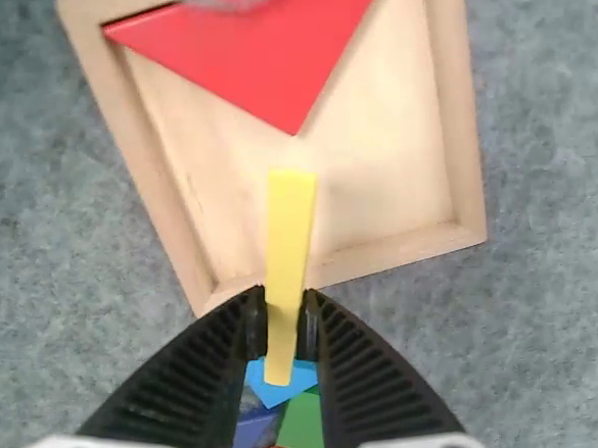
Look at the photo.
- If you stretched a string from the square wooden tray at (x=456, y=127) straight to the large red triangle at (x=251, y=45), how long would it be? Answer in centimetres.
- Somewhere around 7.5 centimetres.
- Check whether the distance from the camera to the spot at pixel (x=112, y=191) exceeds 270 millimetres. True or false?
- False
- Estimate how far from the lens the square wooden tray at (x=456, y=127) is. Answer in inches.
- It's 6.4 inches away.
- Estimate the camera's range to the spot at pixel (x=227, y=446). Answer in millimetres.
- Roughly 92 millimetres from the viewpoint.
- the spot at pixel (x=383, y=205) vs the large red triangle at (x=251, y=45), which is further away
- The spot at pixel (x=383, y=205) sits farther back.
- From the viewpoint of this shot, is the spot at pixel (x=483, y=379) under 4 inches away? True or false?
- False
